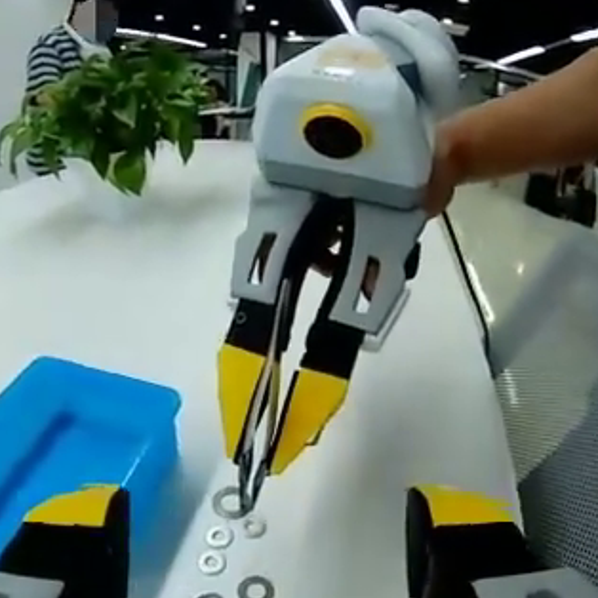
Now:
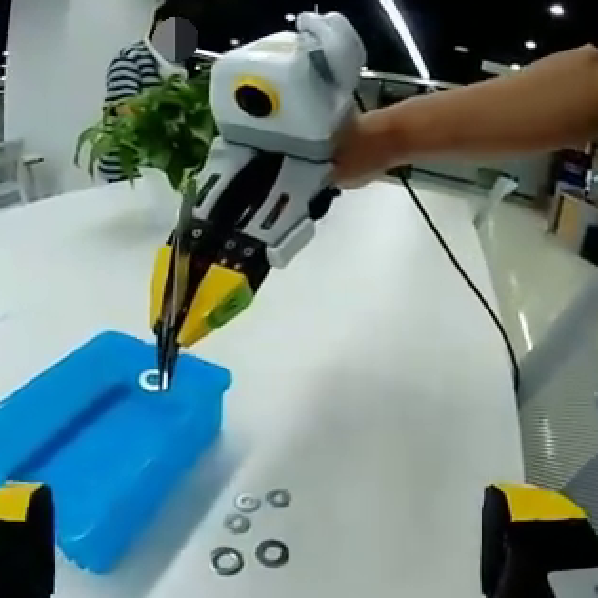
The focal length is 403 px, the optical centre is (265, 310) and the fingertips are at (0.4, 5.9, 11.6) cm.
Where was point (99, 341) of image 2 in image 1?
[35, 369]
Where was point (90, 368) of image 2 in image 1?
[29, 401]
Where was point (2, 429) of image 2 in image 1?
out of view
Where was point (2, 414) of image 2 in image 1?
out of view
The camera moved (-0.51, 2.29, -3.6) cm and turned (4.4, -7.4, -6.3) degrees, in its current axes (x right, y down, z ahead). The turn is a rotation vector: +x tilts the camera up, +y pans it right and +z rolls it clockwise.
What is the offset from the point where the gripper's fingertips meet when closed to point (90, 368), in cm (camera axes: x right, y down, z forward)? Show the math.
In image 1: (29, 401)
Lens distortion: too large to triangulate
Depth by eye ~ 30.2 cm
Right of the camera ~ -14.2 cm
Down from the camera ~ 4.7 cm
From the fingertips = (right, down, depth) - fingertips = (-14.2, 4.7, 30.2) - (0.4, 5.9, 11.6) = (-14.6, -1.2, 18.6) cm
Between the fingers? no
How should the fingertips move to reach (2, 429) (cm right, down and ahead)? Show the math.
In image 1: out of view, so can't triangulate
Depth by eye ~ 22.3 cm
Right of the camera ~ -17.9 cm
Down from the camera ~ 8.1 cm
From the fingertips = (right, down, depth) - fingertips = (-17.9, 8.1, 22.3) - (0.4, 5.9, 11.6) = (-18.3, 2.2, 10.7) cm
Between the fingers? no
